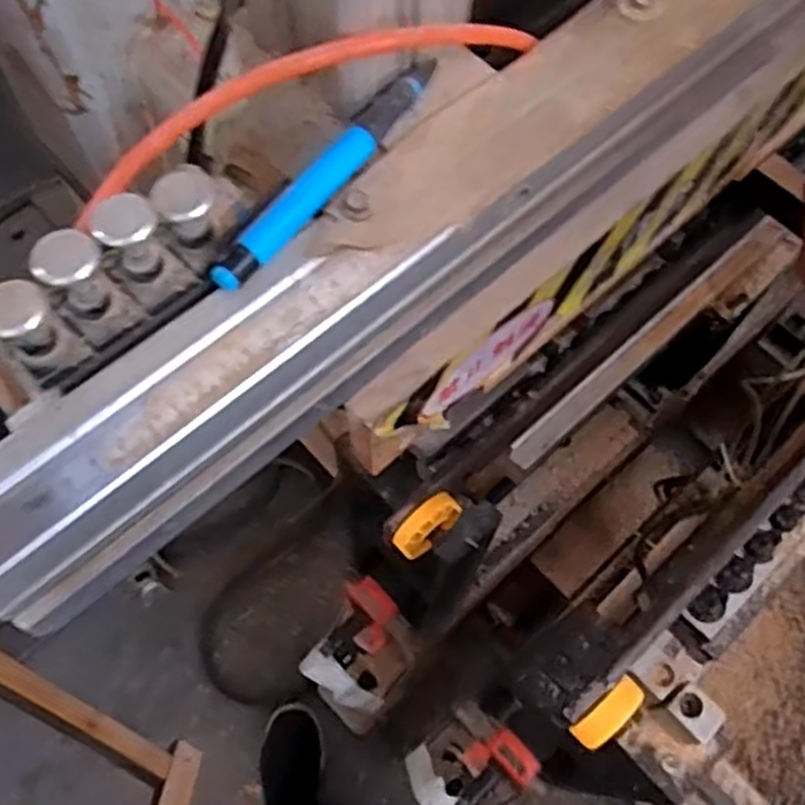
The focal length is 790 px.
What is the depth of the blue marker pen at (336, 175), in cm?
28.5
